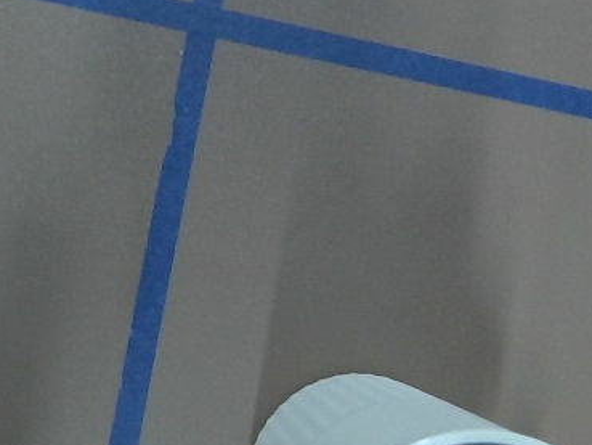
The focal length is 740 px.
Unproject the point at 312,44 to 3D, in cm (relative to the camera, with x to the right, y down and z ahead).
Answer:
(0.5, -6.2, 26.3)

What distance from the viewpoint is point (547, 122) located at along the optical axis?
0.280 meters

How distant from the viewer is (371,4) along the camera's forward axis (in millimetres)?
268

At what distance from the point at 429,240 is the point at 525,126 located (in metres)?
0.054

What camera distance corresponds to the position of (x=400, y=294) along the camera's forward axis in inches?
10.49

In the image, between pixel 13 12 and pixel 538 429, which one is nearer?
pixel 13 12

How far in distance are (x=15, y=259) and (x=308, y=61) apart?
0.121 m

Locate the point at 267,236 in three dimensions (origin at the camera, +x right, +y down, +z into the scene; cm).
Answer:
(-1.0, 0.5, 25.7)

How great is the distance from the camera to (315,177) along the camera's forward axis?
10.29 inches

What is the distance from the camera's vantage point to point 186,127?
0.253m

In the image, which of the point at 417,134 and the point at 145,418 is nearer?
the point at 145,418

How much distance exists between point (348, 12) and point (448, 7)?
0.036m

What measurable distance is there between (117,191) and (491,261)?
135 mm

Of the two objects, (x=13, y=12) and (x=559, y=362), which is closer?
(x=13, y=12)

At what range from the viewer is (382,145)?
0.267m

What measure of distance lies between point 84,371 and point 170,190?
0.068 metres

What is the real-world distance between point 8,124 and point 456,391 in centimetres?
18.1

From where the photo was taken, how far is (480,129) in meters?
0.275

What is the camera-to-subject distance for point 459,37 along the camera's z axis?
0.274m

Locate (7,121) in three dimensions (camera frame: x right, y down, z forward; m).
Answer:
(-0.096, -0.034, 0.240)

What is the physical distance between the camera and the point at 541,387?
276 mm
